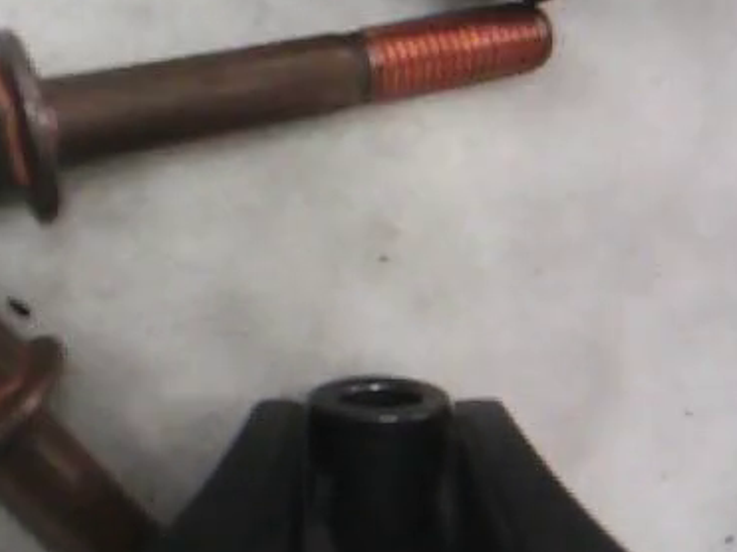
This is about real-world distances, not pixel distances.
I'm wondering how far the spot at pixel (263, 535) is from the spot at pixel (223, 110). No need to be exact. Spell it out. Two inches.
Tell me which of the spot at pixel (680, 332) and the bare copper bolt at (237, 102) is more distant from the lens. The spot at pixel (680, 332).
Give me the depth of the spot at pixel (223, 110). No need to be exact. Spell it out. Four inches.
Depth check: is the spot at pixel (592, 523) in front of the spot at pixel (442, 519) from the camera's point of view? Yes.
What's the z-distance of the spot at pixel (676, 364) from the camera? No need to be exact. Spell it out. Six inches.
